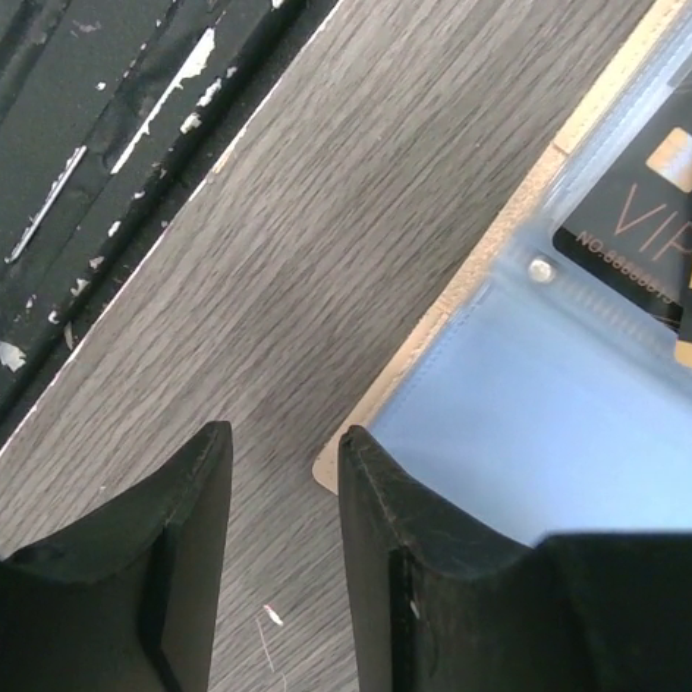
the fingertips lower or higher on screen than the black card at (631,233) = lower
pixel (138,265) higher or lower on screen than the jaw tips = higher
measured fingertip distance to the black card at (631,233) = 8.8 cm
